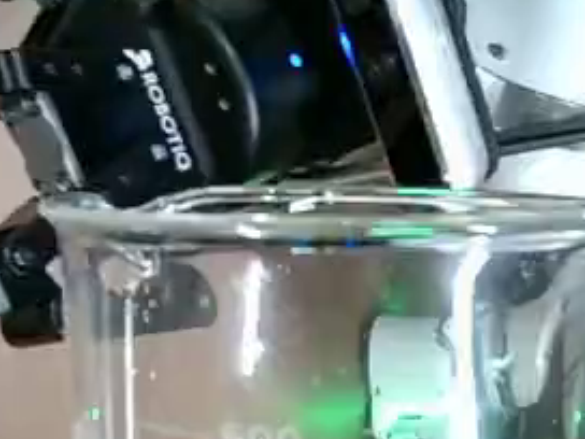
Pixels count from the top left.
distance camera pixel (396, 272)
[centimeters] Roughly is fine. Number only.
11
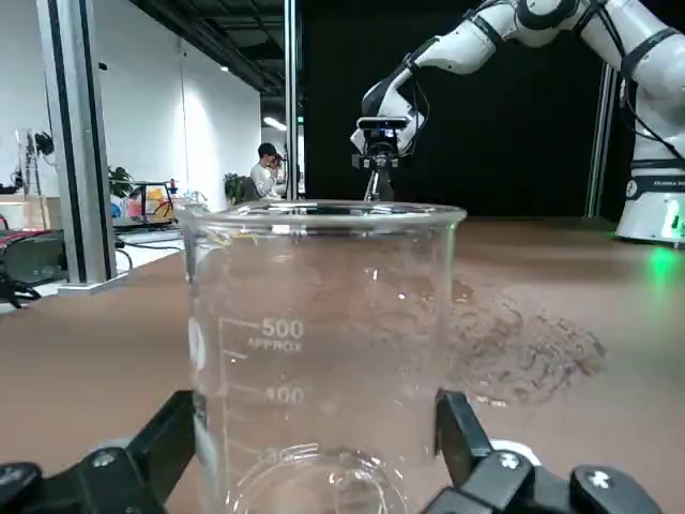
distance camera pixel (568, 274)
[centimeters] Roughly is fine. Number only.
60
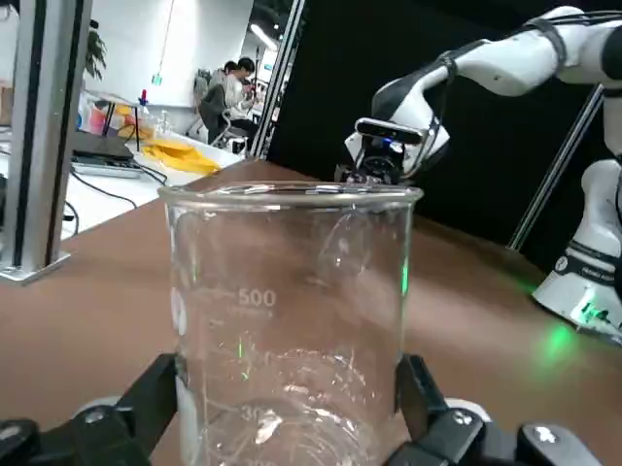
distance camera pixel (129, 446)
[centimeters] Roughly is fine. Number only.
8
